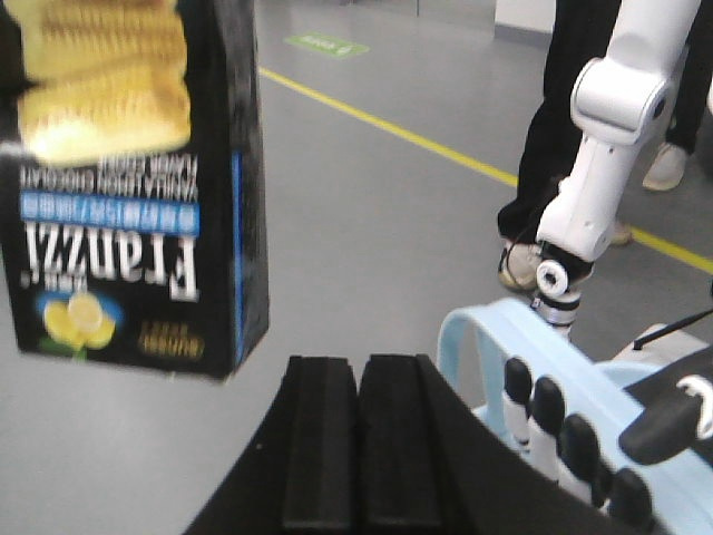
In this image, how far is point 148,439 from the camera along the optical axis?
1.26m

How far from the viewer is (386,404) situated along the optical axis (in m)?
0.10

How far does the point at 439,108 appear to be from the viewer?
111.14 inches

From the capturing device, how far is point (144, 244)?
0.568 feet

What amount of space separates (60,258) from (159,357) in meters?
0.04

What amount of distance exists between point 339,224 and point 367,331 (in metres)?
0.57

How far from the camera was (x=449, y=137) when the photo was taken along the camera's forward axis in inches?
99.59

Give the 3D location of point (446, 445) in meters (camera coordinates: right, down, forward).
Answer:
(0.013, 0.029, 0.081)

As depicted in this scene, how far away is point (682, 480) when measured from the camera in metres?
0.28

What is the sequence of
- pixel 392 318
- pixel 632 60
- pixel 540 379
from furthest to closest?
pixel 392 318
pixel 632 60
pixel 540 379

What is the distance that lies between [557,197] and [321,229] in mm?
1274

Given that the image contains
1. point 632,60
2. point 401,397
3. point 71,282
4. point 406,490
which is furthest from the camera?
point 632,60

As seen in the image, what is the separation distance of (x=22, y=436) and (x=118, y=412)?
0.21 metres

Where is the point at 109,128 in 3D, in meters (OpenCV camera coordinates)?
(-0.073, -0.036, 0.165)

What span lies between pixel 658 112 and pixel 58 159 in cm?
64.5

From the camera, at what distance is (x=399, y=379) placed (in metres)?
0.10

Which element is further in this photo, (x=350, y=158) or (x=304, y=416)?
(x=350, y=158)

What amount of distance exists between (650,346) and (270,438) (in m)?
1.04

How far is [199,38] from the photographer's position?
15.5 cm

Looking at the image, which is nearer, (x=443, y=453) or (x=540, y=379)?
(x=443, y=453)

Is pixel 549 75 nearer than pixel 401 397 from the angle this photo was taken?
No

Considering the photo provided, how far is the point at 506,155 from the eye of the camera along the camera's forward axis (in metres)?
2.34

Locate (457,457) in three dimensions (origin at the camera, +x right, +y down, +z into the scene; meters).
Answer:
(0.015, 0.030, 0.079)
